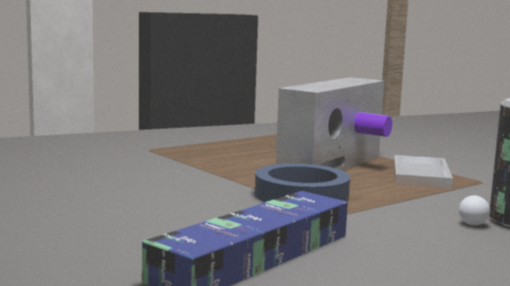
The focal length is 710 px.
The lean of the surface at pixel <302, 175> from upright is 0°.
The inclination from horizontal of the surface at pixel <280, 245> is 90°.
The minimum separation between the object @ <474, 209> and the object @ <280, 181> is 11.7 cm.
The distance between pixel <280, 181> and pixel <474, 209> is 19.4 cm.
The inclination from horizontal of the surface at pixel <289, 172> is 90°.
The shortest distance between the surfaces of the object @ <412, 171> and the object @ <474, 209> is 12.2 cm.
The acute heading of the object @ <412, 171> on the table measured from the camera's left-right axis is 80°.
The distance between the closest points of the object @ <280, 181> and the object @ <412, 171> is 7.9 cm.
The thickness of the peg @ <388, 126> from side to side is 2.7 cm.
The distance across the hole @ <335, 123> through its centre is 3.7 cm.
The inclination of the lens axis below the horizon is 11°.
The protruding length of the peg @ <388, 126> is 4.1 cm.
